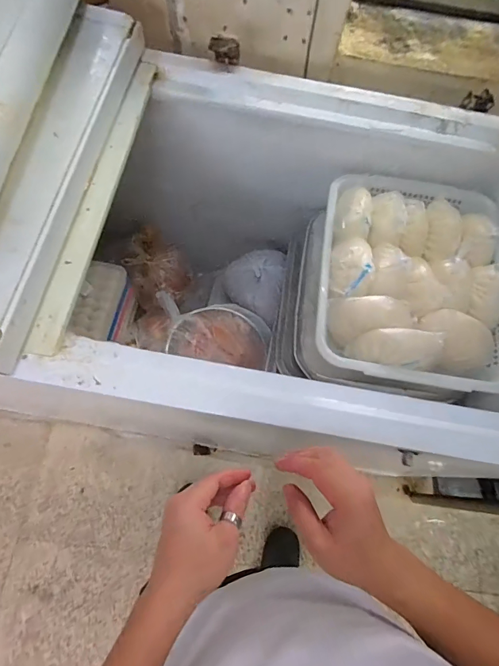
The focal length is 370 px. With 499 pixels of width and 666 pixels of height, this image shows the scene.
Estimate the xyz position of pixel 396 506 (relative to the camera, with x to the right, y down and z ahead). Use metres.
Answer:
(0.575, 0.680, 1.462)

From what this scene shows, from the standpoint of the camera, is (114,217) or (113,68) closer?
(113,68)

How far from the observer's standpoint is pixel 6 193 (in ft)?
1.705

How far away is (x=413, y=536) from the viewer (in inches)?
56.88

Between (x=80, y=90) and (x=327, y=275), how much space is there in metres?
0.510

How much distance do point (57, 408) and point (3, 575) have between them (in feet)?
1.845

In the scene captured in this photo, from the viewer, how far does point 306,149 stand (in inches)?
40.54

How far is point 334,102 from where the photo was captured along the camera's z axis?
2.419 ft

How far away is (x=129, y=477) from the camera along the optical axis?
4.534ft

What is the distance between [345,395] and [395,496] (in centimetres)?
116.4

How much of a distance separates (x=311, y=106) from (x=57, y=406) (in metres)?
1.297

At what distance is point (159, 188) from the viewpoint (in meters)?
1.092

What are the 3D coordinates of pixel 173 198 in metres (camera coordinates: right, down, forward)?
(-0.227, -0.404, 1.120)

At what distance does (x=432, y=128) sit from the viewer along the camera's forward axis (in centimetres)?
74.0

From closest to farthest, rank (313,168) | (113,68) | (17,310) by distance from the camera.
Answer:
1. (17,310)
2. (113,68)
3. (313,168)

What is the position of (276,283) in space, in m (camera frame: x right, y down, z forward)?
(0.073, -0.133, 0.996)

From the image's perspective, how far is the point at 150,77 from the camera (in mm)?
703

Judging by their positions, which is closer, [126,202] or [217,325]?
[217,325]

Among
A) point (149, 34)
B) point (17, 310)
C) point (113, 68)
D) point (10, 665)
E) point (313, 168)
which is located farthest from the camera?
point (10, 665)

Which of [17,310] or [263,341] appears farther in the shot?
[263,341]

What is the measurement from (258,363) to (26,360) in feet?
1.746

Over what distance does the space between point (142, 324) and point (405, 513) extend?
4.023 ft

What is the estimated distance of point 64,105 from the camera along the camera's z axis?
0.579 m
